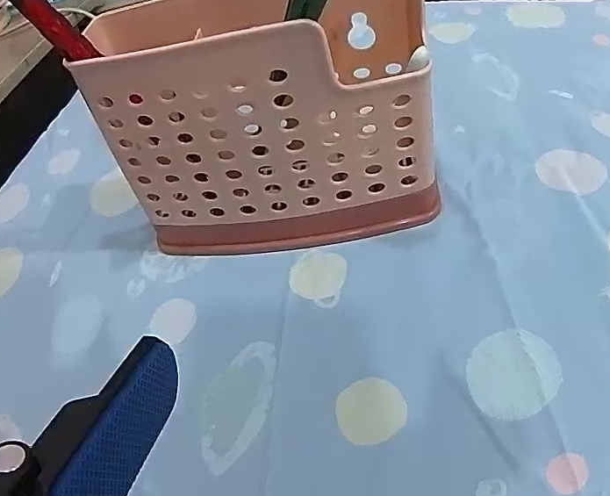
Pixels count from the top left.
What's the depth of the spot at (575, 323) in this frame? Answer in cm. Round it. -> 25
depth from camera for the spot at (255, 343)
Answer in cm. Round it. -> 29
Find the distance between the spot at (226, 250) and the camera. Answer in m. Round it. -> 0.34
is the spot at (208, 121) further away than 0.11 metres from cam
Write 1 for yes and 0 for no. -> 1
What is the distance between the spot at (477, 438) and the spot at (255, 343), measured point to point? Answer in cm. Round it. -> 13
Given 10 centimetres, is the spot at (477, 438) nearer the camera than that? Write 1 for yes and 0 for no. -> 0
